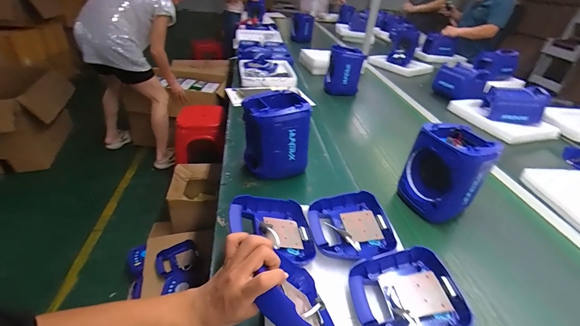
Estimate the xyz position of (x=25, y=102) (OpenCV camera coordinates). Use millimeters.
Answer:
(-1611, -367, 1765)

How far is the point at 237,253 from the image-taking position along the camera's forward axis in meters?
0.413

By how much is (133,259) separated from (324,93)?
1.282 meters

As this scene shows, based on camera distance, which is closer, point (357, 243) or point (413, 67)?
point (357, 243)

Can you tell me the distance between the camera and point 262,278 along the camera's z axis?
14.01 inches

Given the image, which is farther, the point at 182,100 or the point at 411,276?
the point at 182,100

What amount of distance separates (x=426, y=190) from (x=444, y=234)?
12.2 cm

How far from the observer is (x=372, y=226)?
2.189 ft

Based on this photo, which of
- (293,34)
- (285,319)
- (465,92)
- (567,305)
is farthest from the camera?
(293,34)

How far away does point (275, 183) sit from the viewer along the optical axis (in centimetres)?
84.5

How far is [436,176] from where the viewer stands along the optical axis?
2.538ft

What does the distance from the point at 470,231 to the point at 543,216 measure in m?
0.189

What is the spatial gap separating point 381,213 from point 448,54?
2.339 m

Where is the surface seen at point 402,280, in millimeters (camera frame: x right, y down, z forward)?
(216, 226, 553)

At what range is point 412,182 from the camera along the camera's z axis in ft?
2.690

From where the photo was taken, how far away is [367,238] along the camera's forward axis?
65.2cm

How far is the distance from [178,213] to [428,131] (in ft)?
3.883

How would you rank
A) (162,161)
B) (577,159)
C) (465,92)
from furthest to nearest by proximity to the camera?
(162,161) > (465,92) > (577,159)

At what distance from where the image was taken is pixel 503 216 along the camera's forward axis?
2.836 feet

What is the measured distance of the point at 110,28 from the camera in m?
1.676

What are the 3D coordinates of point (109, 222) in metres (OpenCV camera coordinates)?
(-0.987, 0.327, 1.586)

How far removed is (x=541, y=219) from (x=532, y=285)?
0.605 ft

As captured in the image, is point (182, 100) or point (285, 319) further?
point (182, 100)
